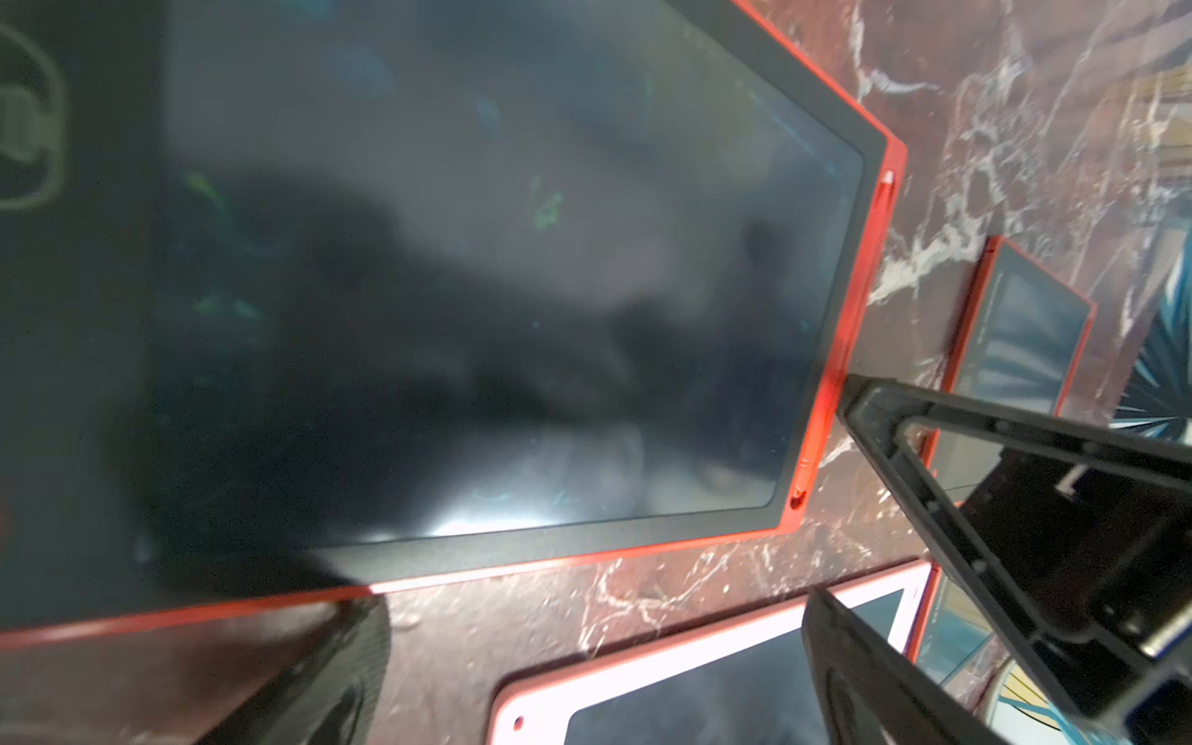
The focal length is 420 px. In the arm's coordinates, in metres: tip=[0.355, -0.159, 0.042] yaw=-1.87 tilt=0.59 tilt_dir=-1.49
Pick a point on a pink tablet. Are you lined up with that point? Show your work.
Pink tablet: pixel (717, 684)
Spot straight below the gripper: (552, 552)
Error right in the image ≈ 0.070 m
Error up in the image ≈ -0.084 m
Image right, in the arm's axes = (cos(yaw), sin(yaw)) = (cos(-1.87), sin(-1.87)) = (-0.295, -0.956)
Image up, in the arm's axes = (-sin(yaw), cos(yaw)) = (0.956, -0.295)
Move = error right · image right + error up · image up = 0.070 · (-0.295, -0.956) + (-0.084) · (0.956, -0.295) = (-0.101, -0.042) m
Goal = tip + move = (0.355, -0.159) + (-0.101, -0.042) = (0.254, -0.201) m
Distance to move = √((-0.101)² + (-0.042)²) = 0.109 m
Lined up (within 0.02 m)? 0.109 ≥ 0.02, so no
